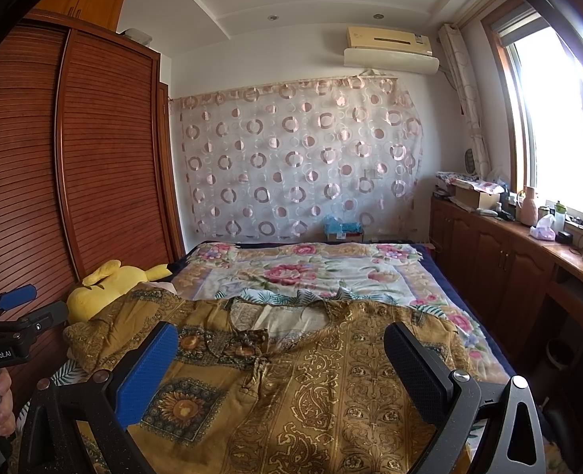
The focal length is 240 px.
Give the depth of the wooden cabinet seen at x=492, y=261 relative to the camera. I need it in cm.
Its depth is about 109.8 centimeters.
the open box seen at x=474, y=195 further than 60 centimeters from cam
Yep
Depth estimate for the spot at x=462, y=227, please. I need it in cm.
Approximately 146.3 centimeters.
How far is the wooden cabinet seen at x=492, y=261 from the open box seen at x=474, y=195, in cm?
I get 47.2 centimeters.
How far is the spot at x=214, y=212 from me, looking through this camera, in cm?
225.7 centimeters or so.
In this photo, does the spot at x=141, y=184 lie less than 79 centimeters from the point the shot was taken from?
Nope
